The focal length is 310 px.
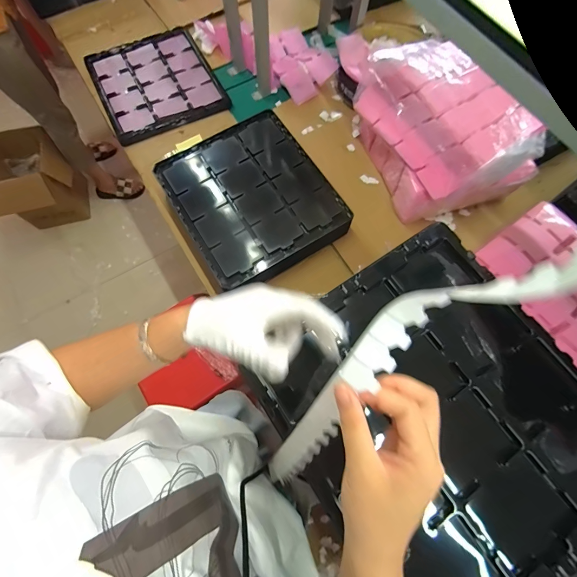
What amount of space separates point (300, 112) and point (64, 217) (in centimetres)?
148.0

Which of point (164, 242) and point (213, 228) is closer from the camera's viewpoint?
point (213, 228)

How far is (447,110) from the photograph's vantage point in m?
0.757

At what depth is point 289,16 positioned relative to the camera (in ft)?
4.317

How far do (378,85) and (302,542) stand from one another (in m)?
0.927

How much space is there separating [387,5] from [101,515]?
1.488 metres

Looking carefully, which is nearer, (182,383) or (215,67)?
(182,383)

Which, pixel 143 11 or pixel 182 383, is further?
pixel 143 11

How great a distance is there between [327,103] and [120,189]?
1.315 metres

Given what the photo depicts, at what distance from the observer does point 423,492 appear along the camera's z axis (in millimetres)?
206

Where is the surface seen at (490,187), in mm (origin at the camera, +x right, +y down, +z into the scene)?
(480, -240, 739)

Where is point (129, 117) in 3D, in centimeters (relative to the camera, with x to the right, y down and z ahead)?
(-47.7, -51.1, 93.2)

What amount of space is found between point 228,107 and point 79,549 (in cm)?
105.1

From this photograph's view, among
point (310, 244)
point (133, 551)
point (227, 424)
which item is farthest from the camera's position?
point (310, 244)

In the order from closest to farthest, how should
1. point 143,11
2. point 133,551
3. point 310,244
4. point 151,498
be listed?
point 133,551, point 151,498, point 310,244, point 143,11

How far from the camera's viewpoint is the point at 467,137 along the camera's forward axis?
73.1cm

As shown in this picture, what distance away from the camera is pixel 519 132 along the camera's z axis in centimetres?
70.0

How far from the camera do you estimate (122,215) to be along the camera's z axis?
1788 millimetres

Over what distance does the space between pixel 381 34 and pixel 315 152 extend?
1.701ft

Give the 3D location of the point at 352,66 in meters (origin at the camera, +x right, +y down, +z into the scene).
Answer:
(0.191, -0.667, 0.937)

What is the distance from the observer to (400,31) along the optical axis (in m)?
1.046

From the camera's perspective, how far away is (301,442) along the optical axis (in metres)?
0.313

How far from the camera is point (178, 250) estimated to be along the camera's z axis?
1632 millimetres
